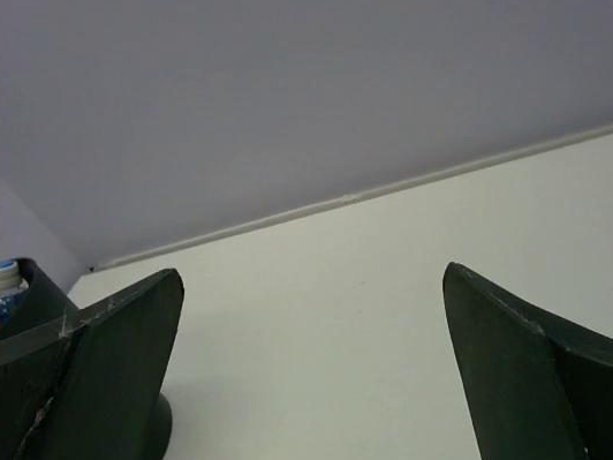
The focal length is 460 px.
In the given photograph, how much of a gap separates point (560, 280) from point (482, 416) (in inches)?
17.53

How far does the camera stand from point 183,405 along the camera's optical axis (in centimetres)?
57.6

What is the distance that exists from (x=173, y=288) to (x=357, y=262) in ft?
1.722

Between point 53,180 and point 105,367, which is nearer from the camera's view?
point 105,367

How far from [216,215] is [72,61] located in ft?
1.151

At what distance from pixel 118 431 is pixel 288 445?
1.332ft

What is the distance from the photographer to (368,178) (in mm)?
786

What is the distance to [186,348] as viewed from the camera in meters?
0.659

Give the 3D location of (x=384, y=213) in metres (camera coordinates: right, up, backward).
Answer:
(0.124, 0.026, -0.721)

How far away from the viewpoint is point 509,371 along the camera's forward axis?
0.095m

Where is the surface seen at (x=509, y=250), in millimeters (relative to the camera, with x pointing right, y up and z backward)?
(253, -26, -554)

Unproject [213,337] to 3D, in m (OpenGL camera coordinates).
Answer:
(-0.131, -0.151, -0.654)

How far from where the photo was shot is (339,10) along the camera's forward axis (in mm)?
622

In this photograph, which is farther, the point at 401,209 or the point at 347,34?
the point at 401,209

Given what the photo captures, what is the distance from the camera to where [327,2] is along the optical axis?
618mm

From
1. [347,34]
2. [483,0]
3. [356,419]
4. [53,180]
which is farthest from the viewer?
[53,180]

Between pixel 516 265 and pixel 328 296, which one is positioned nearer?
pixel 516 265

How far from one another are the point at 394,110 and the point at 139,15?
0.405 metres

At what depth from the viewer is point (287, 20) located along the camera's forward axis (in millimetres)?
641

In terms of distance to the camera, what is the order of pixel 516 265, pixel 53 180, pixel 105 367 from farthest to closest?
pixel 53 180
pixel 516 265
pixel 105 367

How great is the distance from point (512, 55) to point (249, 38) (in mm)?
379

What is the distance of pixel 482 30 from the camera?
23.94 inches

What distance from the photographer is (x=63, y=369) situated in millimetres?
87
